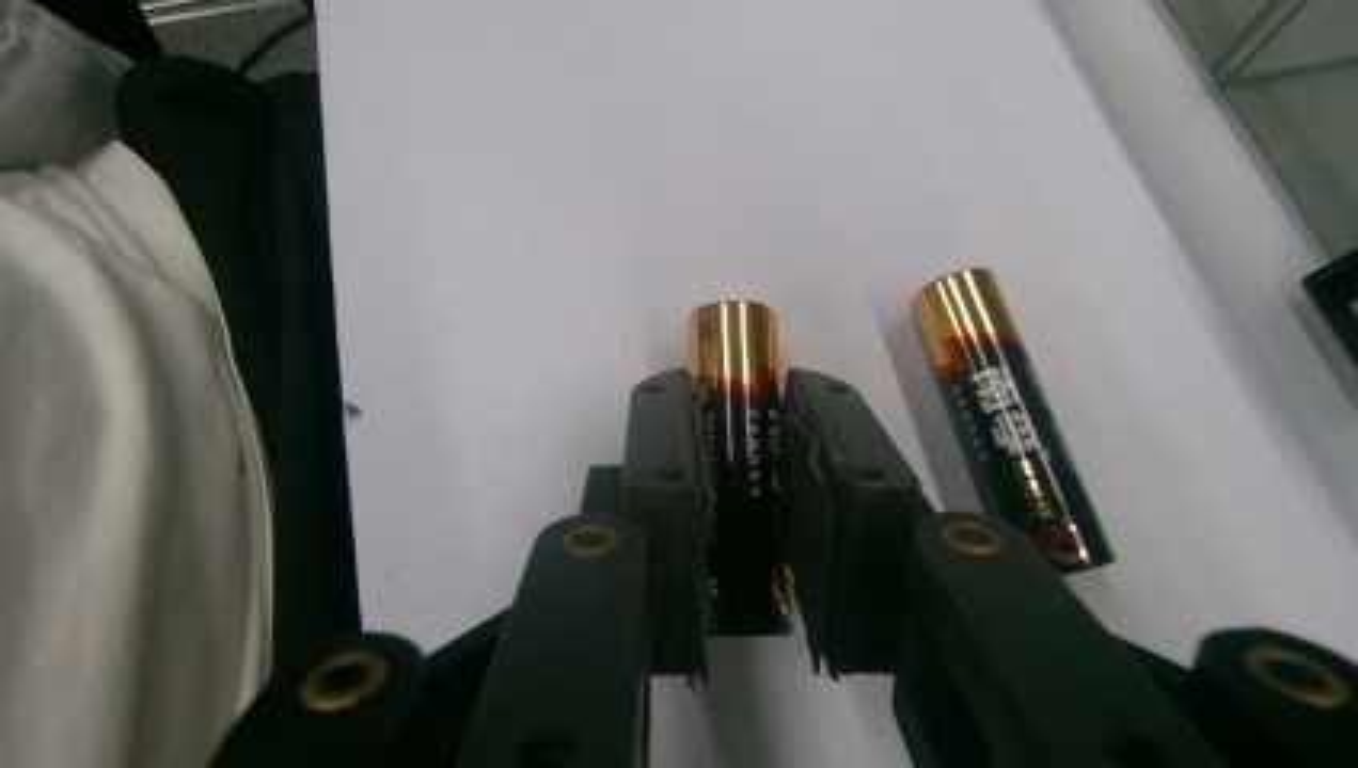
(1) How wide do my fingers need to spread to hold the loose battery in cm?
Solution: Approximately 1.4 cm.
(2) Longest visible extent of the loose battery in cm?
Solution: Approximately 4.8 cm.
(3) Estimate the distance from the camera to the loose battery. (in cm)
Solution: Approximately 10.4 cm.
